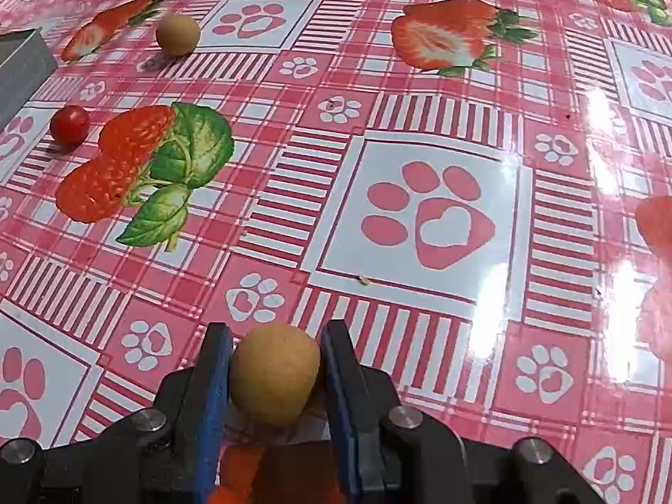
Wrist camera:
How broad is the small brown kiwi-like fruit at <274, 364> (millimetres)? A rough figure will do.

I'd estimate 21 mm.

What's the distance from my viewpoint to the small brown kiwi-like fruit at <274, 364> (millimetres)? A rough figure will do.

Looks like 101 mm.

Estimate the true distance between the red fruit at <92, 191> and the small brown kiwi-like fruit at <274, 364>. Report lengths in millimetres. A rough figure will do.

Roughly 135 mm.

